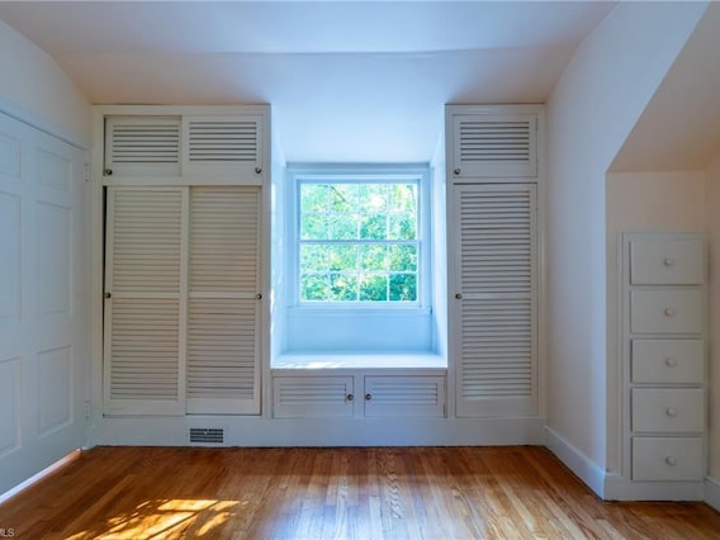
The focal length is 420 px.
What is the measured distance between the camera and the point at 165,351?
8.80ft

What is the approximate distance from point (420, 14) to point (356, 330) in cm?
219

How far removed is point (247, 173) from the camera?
8.86 ft

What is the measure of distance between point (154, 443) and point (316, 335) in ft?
4.28

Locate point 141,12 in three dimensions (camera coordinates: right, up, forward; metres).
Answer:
(-1.08, 1.27, 2.07)

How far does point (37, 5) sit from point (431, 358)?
2.94 metres

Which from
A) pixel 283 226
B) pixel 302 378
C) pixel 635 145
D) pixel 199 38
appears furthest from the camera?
pixel 283 226

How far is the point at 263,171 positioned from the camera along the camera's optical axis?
2699 millimetres

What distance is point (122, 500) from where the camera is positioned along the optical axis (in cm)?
203

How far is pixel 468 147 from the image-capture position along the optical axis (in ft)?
8.81

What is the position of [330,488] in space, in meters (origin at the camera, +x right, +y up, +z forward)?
(-0.15, -1.11, 2.12)

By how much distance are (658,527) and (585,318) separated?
37.7 inches

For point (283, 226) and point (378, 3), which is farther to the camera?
point (283, 226)

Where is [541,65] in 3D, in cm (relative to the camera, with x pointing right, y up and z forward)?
(106, 119, 240)

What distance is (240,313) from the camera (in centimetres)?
270

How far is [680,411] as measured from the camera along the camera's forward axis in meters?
1.96

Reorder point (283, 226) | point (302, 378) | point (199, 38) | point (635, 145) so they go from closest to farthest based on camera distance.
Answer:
1. point (635, 145)
2. point (199, 38)
3. point (302, 378)
4. point (283, 226)

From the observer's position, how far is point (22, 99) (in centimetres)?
216

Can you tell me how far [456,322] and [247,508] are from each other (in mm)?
1551

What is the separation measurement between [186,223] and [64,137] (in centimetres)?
80

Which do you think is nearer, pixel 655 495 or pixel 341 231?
pixel 655 495

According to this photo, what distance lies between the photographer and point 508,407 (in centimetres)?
264

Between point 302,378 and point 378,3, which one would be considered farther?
point 302,378
